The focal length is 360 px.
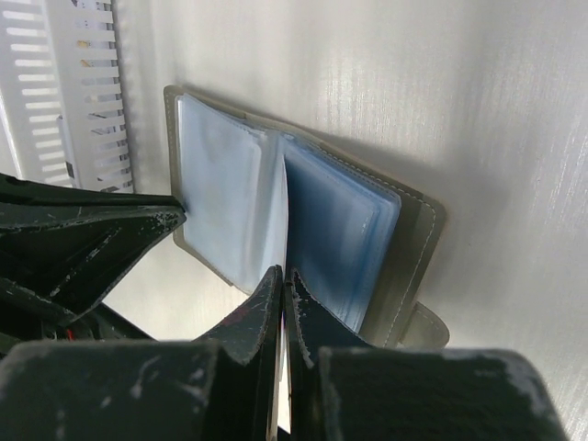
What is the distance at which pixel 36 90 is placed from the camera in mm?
263

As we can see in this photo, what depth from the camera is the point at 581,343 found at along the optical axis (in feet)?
0.376

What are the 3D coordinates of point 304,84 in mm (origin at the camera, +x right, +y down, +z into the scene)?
(4, -57, 146)

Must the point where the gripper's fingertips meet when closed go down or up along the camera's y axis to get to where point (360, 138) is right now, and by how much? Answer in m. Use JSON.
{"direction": "up", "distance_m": 0.053}

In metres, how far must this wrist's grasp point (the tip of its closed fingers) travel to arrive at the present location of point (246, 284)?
0.044

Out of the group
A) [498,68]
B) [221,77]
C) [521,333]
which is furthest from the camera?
[221,77]

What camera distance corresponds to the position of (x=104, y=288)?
19.7 centimetres

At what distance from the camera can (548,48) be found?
96 mm

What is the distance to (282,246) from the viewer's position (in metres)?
0.158

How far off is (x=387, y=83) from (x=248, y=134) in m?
0.059

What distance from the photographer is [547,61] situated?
9.8 centimetres

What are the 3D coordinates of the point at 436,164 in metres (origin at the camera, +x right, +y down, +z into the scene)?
(0.050, -0.020, 0.125)

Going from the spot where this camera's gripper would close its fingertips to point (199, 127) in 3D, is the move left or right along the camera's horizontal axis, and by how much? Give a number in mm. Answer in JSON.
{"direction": "left", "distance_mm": 41}

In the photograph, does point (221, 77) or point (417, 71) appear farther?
point (221, 77)

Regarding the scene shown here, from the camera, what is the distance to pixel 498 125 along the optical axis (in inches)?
4.31

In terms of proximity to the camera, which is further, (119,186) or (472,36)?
(119,186)

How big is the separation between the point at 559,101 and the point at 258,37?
0.113m

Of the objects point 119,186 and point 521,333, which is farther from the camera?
point 119,186

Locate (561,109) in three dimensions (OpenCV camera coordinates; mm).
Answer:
(75, -32, 99)

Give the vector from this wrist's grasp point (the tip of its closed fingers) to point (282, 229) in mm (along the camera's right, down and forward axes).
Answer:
(-1, -18, 7)

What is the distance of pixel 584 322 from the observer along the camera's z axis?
4.41 inches

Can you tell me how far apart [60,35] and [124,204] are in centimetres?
9.0

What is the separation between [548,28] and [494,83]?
0.68 inches

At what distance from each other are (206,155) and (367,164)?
3.15 inches

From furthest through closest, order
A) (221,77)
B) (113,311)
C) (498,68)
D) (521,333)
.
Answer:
(113,311) → (221,77) → (521,333) → (498,68)

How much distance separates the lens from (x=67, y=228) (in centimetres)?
17.0

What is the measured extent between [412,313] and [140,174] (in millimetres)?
198
